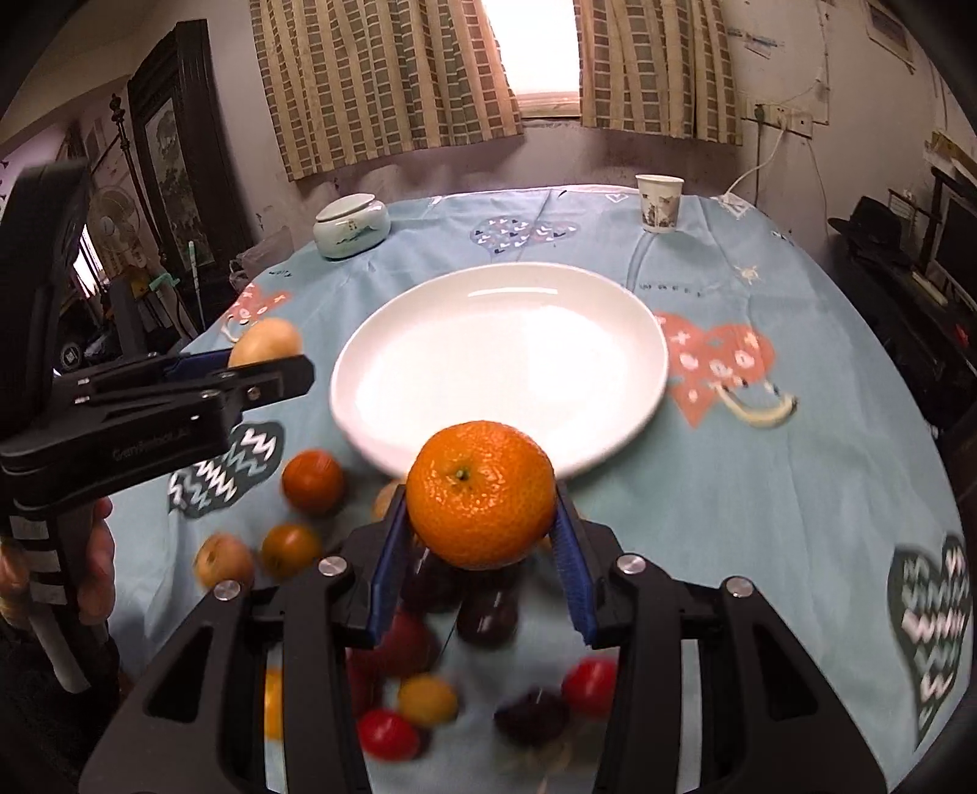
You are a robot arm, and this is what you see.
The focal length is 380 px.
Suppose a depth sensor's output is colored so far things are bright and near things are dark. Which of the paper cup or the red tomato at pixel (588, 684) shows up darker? The red tomato.
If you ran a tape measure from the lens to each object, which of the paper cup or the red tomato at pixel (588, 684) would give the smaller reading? The red tomato.
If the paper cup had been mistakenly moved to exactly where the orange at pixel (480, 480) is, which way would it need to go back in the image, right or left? Right.
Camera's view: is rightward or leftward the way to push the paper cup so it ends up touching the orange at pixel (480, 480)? Leftward.
